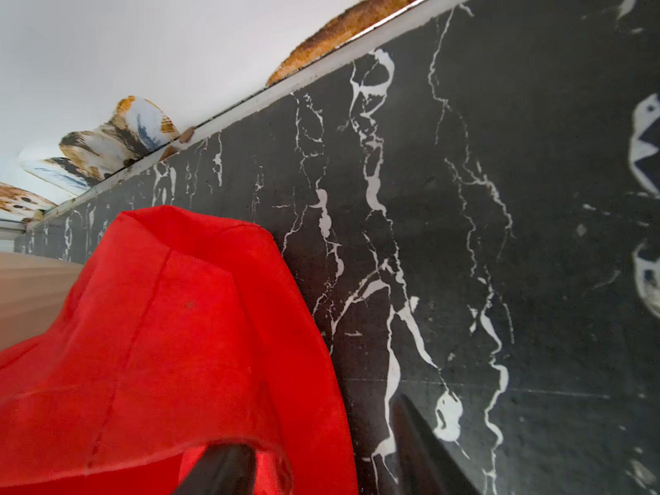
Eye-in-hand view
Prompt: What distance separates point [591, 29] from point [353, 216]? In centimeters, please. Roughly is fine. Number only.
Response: 12

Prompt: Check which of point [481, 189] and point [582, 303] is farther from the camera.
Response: point [481, 189]

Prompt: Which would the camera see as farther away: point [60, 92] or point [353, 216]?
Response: point [60, 92]

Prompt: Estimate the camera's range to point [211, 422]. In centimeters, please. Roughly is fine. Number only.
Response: 8

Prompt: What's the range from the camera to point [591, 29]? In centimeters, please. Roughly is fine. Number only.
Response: 11

